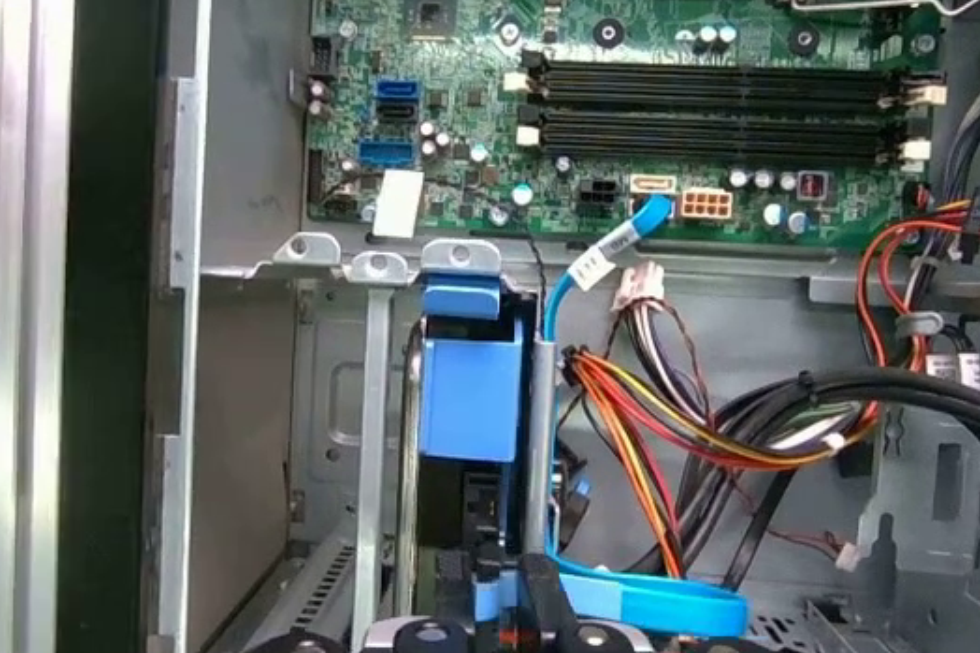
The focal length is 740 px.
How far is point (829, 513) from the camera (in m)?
0.303
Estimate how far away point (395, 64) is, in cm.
30.0
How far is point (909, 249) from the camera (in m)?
0.281
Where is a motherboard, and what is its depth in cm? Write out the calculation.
Position in the image: (558, 29)
Edges: (311, 45), (939, 45)
Size in pixels = 939 - 311 = 628 px
Real size: about 24.1 cm
Depth = focal length * real size / size in pixels = 740 * 24.1 / 628 = 28.4 cm
